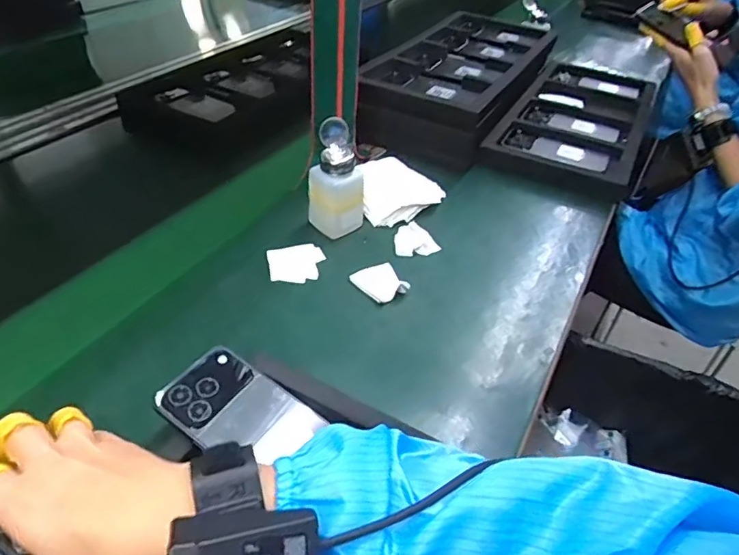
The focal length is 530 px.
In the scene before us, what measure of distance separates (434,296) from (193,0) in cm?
234.1

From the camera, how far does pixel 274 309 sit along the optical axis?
0.561m

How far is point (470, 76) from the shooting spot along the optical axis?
83.6 cm

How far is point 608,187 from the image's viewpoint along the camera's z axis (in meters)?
0.737

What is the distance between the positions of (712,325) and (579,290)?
1.565 feet

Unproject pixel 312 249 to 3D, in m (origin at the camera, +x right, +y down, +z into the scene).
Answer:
(-0.067, -0.033, 0.623)

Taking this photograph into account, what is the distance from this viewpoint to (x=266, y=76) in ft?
3.279

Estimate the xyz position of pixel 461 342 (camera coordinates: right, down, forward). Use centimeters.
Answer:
(9.3, 6.6, 53.7)

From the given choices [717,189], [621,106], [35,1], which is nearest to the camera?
[717,189]

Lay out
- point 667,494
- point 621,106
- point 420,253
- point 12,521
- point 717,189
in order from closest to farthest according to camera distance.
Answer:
point 667,494 < point 12,521 < point 420,253 < point 717,189 < point 621,106

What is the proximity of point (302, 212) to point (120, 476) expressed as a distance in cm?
42.5

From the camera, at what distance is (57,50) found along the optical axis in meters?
1.193

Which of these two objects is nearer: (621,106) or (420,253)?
(420,253)

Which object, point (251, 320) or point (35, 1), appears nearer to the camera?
point (251, 320)

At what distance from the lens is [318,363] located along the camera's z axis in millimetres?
521

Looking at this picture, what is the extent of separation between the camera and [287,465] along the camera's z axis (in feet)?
1.010

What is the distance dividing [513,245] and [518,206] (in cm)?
9.3

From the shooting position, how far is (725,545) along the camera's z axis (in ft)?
0.781

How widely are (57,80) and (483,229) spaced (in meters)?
1.087

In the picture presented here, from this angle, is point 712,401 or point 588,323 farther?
point 588,323

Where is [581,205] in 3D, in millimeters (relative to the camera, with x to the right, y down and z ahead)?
(302, -103, 755)

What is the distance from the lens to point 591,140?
0.837 m

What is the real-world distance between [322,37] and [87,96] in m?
0.499
